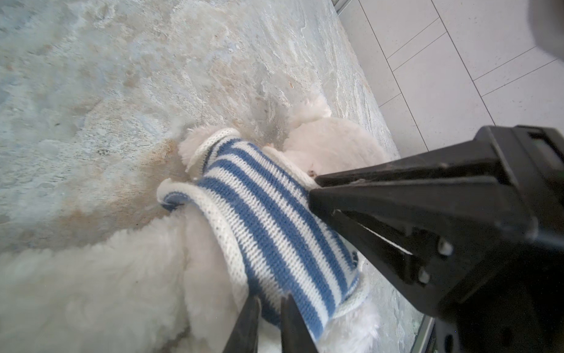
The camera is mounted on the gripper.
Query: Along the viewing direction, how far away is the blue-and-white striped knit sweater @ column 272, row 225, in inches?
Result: 4.2
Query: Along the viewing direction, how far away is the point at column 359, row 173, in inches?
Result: 4.4
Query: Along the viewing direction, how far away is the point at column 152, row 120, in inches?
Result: 6.6
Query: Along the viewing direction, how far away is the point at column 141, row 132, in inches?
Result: 6.3
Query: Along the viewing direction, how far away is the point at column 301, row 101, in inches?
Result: 12.9
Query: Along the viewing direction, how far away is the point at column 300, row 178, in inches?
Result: 5.0
